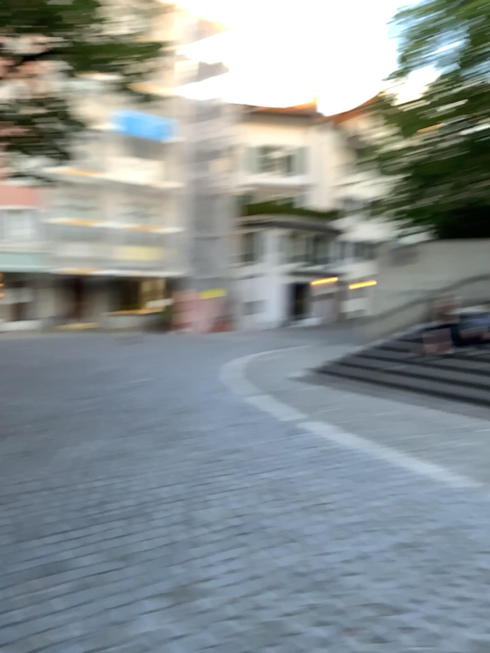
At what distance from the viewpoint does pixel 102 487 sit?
4.20 m

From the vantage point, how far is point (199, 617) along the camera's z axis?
98.0 inches

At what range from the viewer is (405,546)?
338cm

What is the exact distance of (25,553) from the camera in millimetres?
3090

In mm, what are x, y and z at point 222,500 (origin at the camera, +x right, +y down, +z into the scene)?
(-161, 1328, 4020)

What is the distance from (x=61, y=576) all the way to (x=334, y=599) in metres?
1.40

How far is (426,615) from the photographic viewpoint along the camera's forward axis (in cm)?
261

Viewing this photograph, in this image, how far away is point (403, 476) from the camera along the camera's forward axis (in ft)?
15.6

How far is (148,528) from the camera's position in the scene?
3.47m

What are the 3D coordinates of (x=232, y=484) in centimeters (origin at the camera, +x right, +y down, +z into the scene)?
(-9, 131, 435)

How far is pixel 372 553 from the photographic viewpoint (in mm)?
3248

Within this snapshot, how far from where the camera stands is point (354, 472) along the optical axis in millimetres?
4809

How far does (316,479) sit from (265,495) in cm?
60

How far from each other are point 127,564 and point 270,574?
0.78 meters

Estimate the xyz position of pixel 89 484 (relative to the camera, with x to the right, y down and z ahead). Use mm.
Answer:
(-1199, 1282, 4242)
